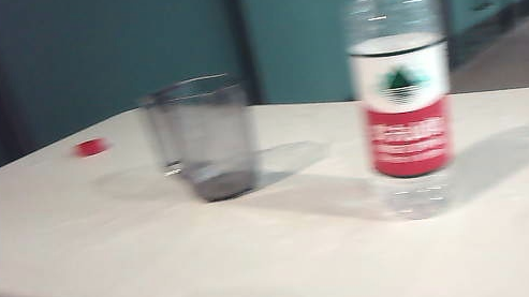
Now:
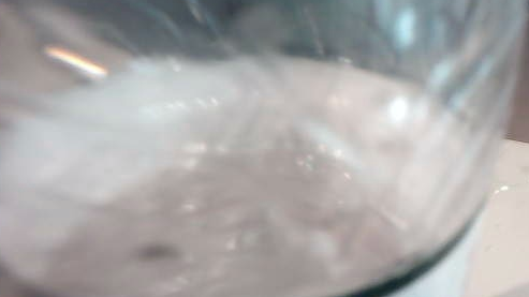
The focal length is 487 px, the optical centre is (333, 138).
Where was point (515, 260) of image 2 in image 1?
[489, 128]
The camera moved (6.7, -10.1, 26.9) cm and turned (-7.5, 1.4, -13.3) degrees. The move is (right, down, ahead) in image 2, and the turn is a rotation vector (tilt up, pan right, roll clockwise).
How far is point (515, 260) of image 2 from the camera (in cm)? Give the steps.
In image 1: (489, 128)
Lens distortion: small
Without the rotation = (489, 128) rotated by (7.5, -1.4, 13.3) degrees = (483, 100)
Shift in y = 100 - 260 = -160 px
Pixels from centre = 100 - 138 = -38 px
Depth = (focal length * move down - pixels from centre * move ahead) / shift = (487 * (-10.1) - (-38) * 26.9) / (-160) = (-4918.7 - (-1022.2)) / (-160) = -3896.5 / (-160) = 24.4 cm
